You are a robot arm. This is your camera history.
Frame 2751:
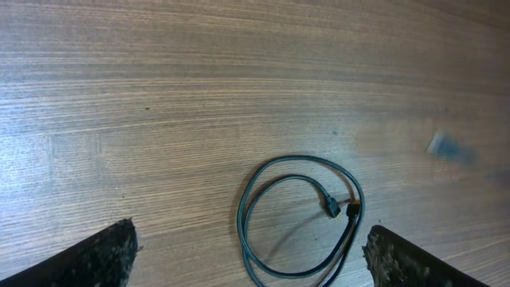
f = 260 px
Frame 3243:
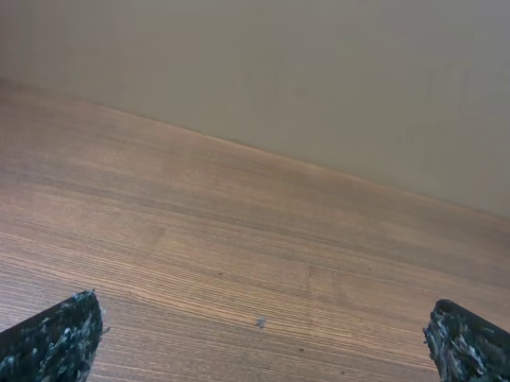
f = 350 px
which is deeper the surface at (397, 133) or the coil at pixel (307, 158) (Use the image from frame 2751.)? The surface at (397, 133).
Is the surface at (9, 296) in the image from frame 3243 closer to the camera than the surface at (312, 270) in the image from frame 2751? Yes.
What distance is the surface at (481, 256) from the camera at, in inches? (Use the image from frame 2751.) About 17.0 inches.
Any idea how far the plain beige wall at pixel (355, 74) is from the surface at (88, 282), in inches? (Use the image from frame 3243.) About 19.0 inches.
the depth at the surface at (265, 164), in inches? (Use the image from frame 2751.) About 11.4 inches.
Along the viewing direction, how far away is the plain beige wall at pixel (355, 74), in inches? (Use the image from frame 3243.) About 21.9 inches.
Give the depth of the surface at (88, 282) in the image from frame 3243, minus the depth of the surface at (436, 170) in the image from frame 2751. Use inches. -3.8 inches.
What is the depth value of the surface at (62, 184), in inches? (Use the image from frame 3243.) About 15.7 inches.
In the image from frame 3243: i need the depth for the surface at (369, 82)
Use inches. About 22.0 inches.
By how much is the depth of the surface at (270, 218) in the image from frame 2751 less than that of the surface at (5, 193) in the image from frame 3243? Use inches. 2.7 inches.
